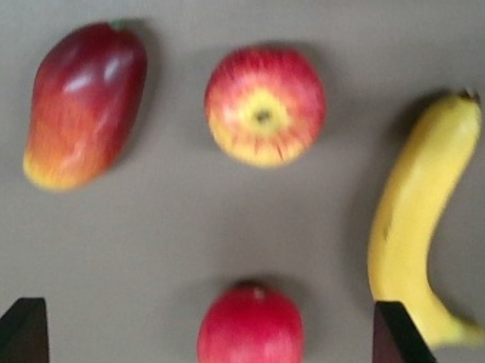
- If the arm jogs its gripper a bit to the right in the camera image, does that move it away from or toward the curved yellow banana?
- Toward
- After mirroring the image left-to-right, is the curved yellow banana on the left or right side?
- Left
